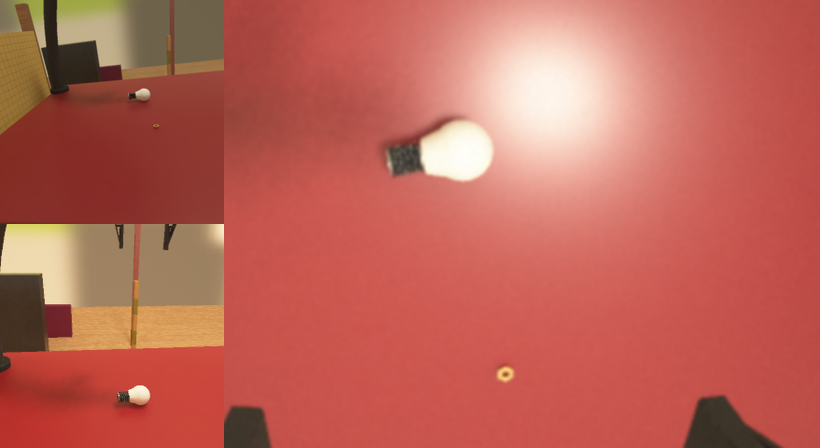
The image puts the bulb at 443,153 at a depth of 15 inches.
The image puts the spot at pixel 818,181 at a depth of 19 inches.
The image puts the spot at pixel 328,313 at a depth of 17 inches.
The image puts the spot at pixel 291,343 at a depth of 17 inches.
